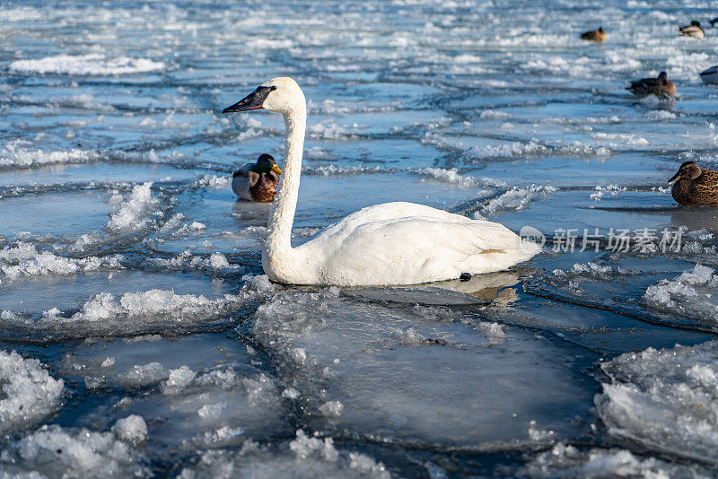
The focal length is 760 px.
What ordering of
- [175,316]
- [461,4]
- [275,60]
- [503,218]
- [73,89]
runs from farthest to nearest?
[461,4], [275,60], [73,89], [503,218], [175,316]

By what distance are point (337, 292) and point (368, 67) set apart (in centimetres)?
1142

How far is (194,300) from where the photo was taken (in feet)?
14.0

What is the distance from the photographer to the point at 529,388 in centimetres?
333

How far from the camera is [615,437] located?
2.92m

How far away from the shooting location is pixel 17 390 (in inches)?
129

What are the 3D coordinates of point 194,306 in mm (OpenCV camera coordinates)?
(-919, 373, 4250)

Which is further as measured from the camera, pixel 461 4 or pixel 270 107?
pixel 461 4

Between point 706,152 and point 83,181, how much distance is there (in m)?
6.23

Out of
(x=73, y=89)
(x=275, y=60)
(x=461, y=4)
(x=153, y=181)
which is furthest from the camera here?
(x=461, y=4)

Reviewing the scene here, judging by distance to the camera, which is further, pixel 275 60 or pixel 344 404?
pixel 275 60

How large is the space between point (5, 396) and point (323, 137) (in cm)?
612

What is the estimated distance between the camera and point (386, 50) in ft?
60.1

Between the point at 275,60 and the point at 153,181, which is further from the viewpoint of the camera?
the point at 275,60

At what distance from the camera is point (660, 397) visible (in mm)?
3180

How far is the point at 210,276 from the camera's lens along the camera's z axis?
483 cm

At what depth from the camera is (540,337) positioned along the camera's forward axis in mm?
3848

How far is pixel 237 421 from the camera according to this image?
3104mm

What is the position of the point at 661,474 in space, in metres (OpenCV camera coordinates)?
(1.05, 0.82, 2.65)

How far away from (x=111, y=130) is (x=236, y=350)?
257 inches

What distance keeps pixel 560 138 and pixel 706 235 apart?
136 inches

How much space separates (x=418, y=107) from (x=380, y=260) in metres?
6.77

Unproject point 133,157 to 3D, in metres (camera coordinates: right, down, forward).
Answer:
(-2.40, -0.87, 8.12)
